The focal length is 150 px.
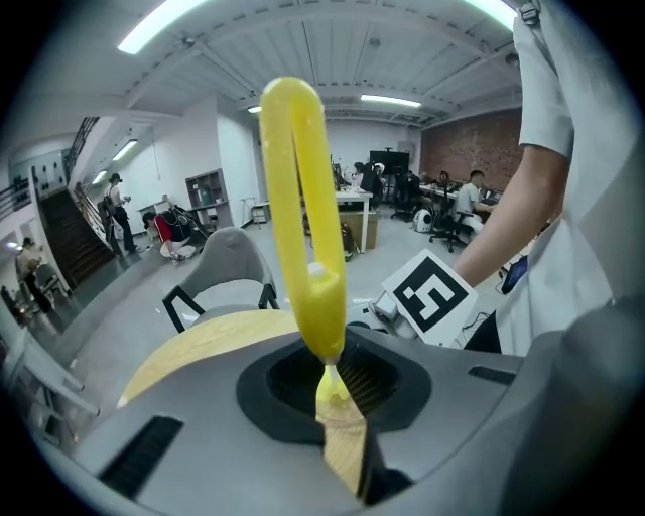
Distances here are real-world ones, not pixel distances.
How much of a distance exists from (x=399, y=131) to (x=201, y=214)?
5.942m

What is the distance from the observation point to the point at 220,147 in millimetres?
2152

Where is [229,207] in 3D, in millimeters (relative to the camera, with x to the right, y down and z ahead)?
(-1870, -932, 2627)

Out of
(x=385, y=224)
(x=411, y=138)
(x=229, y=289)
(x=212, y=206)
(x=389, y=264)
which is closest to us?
(x=229, y=289)

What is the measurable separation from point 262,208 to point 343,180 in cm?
193.5

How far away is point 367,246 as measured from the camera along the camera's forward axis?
2111mm

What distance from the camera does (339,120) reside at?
12.259 feet

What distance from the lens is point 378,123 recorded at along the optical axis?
12.239ft

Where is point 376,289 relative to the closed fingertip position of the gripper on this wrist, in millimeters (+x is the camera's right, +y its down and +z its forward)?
(511, 301, 1353)

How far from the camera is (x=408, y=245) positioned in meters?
2.211

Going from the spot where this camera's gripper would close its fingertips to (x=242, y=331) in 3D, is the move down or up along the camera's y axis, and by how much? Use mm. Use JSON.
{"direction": "down", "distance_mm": 107}

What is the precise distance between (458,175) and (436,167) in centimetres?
90.9

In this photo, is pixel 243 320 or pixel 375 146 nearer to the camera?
pixel 243 320

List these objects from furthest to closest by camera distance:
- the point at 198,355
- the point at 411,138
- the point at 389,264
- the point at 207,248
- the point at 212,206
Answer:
the point at 411,138
the point at 212,206
the point at 389,264
the point at 207,248
the point at 198,355

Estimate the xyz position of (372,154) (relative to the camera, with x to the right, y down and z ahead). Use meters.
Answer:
(1.441, -3.032, 4.018)

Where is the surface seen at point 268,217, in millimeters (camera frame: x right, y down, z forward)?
(-1366, -911, 3519)

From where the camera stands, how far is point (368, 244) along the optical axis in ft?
6.868

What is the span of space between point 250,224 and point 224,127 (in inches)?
86.54

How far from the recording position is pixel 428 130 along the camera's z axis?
10.986 ft

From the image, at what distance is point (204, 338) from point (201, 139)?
11.882ft

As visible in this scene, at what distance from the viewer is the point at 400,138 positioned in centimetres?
392.1

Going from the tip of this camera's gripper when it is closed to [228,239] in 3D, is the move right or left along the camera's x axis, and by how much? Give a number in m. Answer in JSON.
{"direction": "left", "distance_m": 0.476}

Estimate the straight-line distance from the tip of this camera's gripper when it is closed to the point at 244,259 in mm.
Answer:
702

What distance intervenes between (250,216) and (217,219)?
1.030 m

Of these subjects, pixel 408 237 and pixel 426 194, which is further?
pixel 426 194

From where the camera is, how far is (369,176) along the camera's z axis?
84.06 inches

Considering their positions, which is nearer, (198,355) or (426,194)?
(198,355)
